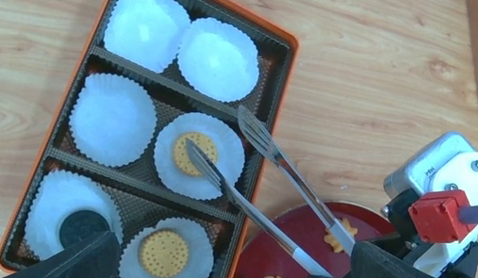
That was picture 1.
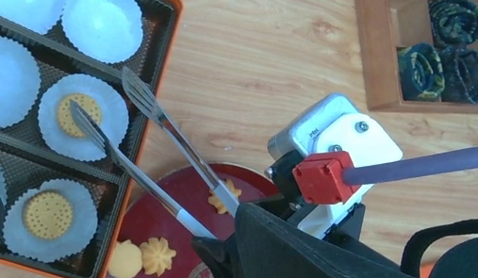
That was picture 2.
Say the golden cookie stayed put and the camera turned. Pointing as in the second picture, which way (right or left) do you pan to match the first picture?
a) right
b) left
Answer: b)
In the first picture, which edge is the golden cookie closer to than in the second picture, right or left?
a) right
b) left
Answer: a)
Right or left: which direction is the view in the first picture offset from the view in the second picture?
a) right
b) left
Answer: b)
